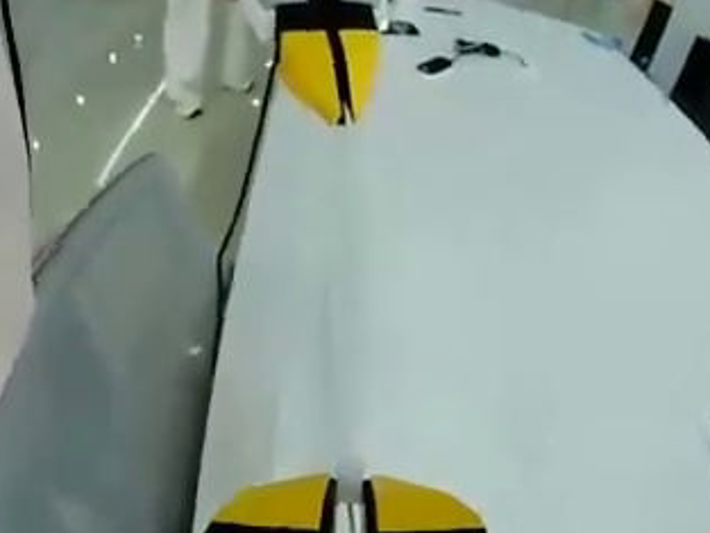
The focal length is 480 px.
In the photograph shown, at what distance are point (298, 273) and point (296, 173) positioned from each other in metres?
0.181

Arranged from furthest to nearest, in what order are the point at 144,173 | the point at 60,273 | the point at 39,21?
1. the point at 39,21
2. the point at 144,173
3. the point at 60,273

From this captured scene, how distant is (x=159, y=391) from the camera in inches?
14.84

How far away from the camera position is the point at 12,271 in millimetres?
234

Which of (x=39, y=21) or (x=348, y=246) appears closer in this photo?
(x=348, y=246)

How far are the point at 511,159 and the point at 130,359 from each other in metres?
0.665

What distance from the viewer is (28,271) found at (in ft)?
0.849

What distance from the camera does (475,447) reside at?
16.55 inches

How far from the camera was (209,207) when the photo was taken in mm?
1885

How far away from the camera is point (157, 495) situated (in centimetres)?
32.5

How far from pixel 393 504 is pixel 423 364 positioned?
391mm

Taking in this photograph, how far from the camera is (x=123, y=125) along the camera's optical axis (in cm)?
220.4

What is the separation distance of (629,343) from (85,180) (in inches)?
83.99

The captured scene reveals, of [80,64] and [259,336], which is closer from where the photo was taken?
[259,336]

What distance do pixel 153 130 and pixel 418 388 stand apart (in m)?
2.207

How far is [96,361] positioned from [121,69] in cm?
295.3

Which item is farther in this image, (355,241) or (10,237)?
(355,241)

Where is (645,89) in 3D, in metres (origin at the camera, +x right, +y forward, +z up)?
(0.941, 1.260, 0.559)

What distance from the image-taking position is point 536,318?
54.0cm

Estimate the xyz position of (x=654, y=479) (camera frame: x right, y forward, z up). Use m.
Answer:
(0.325, 0.408, -0.234)

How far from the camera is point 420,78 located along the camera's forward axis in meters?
0.933

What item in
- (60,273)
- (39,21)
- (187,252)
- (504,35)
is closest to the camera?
(60,273)

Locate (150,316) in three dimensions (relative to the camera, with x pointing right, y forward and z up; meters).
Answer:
(-0.178, 0.390, -0.045)
